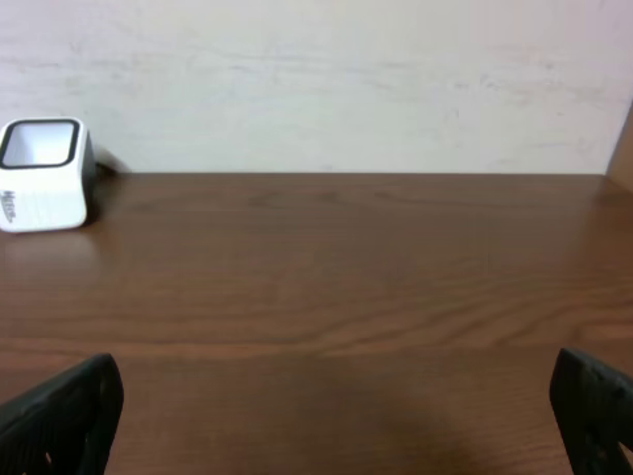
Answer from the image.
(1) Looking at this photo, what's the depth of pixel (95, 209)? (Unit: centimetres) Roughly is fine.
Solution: 50 centimetres
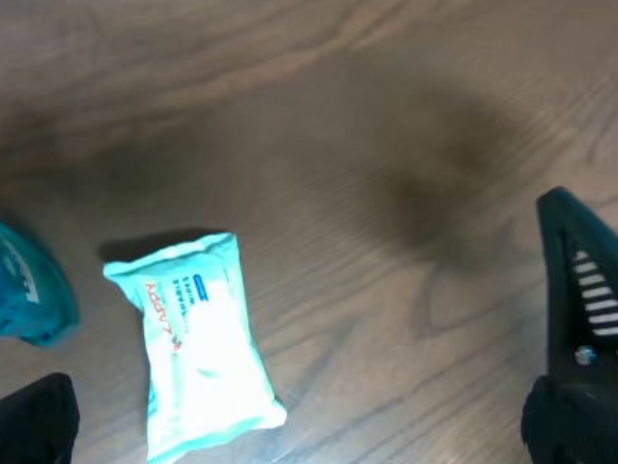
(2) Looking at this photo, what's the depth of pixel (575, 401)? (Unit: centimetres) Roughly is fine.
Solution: 8 centimetres
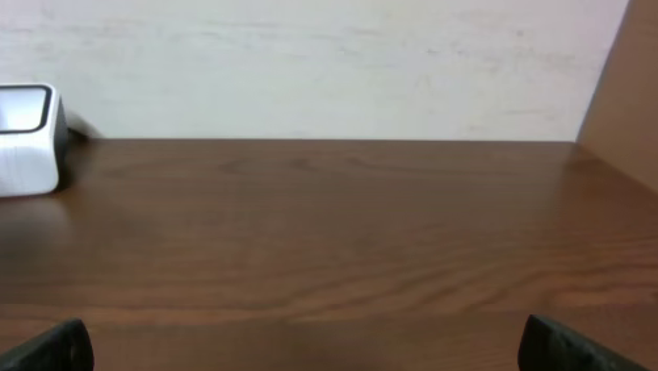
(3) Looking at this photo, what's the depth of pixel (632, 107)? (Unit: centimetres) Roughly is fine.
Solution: 60 centimetres
